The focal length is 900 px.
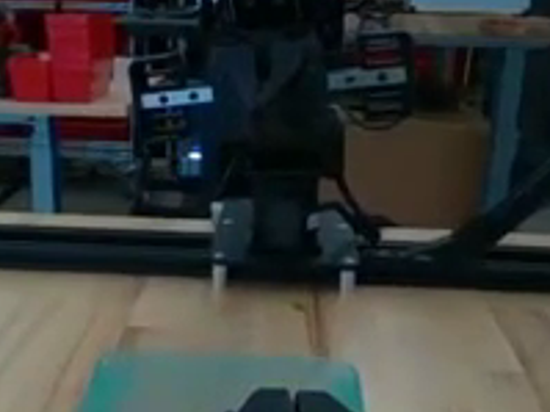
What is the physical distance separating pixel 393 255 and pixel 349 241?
0.132 feet

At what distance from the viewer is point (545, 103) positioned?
2891 mm

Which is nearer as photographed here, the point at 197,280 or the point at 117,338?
the point at 117,338

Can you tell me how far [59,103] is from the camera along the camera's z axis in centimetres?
220.8

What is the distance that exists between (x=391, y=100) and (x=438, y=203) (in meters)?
1.857

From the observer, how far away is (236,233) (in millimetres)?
763

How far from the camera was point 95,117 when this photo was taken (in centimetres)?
217.2

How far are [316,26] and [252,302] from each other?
9.14 inches

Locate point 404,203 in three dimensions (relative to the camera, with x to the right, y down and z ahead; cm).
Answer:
(34.0, -0.3, 241.4)

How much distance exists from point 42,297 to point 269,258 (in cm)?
19.0

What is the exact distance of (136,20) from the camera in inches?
137.27

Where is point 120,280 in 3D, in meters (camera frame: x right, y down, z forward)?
(-0.133, 0.064, 0.756)

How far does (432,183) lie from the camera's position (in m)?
2.418

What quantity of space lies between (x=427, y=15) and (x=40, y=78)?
3.220 ft

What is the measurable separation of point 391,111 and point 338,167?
0.484ft

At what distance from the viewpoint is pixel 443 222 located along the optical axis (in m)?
2.446

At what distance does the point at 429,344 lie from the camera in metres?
0.648

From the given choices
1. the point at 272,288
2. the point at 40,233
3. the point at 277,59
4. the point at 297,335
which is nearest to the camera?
the point at 277,59

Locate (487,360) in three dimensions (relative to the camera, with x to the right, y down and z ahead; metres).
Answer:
(0.147, 0.108, 0.624)

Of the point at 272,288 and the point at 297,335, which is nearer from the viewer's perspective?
the point at 297,335

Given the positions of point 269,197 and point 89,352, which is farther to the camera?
point 269,197

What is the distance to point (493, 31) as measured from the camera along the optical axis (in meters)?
2.301

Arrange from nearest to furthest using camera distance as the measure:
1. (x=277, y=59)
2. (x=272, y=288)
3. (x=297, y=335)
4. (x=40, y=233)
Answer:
(x=277, y=59), (x=297, y=335), (x=272, y=288), (x=40, y=233)
